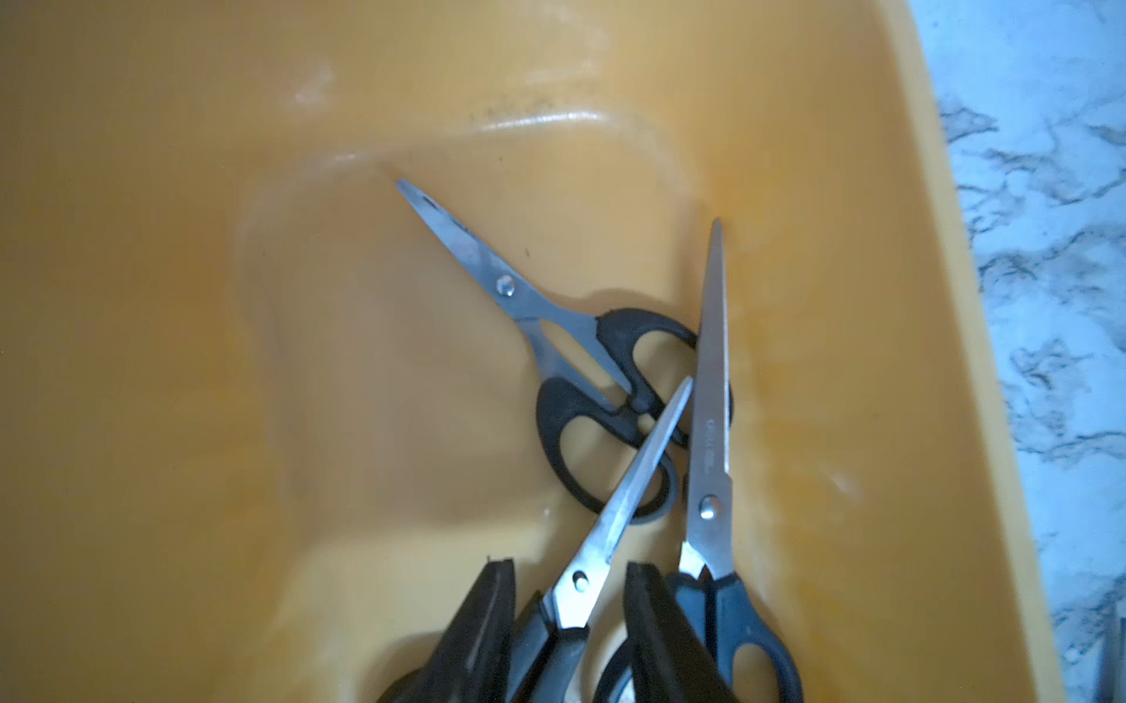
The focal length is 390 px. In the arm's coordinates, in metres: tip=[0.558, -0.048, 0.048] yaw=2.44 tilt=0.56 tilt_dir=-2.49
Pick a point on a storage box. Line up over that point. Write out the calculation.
Storage box: pixel (183, 364)
Going straight down, the gripper lands at: (557, 537)
Gap right in the picture ~ -0.089 m
Gap up in the picture ~ 0.049 m
Picture right, in the arm's axes = (cos(yaw), sin(yaw)) = (cos(2.44), sin(2.44)) = (-0.764, 0.645)
Picture up, in the arm's axes = (-sin(yaw), cos(yaw)) = (-0.645, -0.764)
Move = gap right * picture right + gap up * picture up = -0.089 * (-0.764, 0.645) + 0.049 * (-0.645, -0.764) = (0.036, -0.095) m
Target = tip + move = (0.558, -0.048) + (0.036, -0.095) = (0.594, -0.143) m
Distance to move = sqrt(0.036**2 + (-0.095)**2) = 0.102 m
Lined up before the move (within 0.02 m)? 0.102 >= 0.02, so no
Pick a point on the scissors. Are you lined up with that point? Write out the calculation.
Scissors: pixel (709, 425)
Going straight down, the gripper lands at: (557, 537)
Gap right in the picture ~ 0.045 m
Gap up in the picture ~ 0.032 m
Picture right, in the arm's axes = (cos(yaw), sin(yaw)) = (cos(2.44), sin(2.44)) = (-0.764, 0.645)
Picture up, in the arm's axes = (-sin(yaw), cos(yaw)) = (-0.645, -0.764)
Move = gap right * picture right + gap up * picture up = 0.045 * (-0.764, 0.645) + 0.032 * (-0.645, -0.764) = (-0.055, 0.005) m
Target = tip + move = (0.558, -0.048) + (-0.055, 0.005) = (0.503, -0.043) m
Distance to move = sqrt((-0.055)**2 + 0.005**2) = 0.055 m
Lined up (within 0.02 m)? 0.055 >= 0.02, so no
